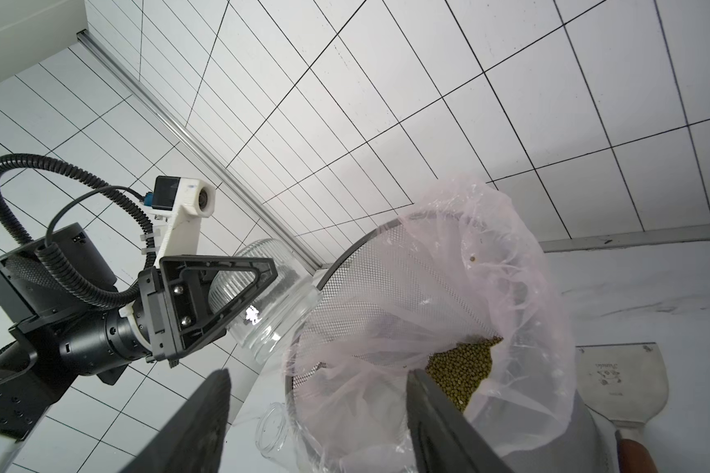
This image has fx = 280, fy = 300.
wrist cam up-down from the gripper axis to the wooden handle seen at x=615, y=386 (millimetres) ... 200 down
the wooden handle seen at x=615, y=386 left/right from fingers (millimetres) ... 335 to the right
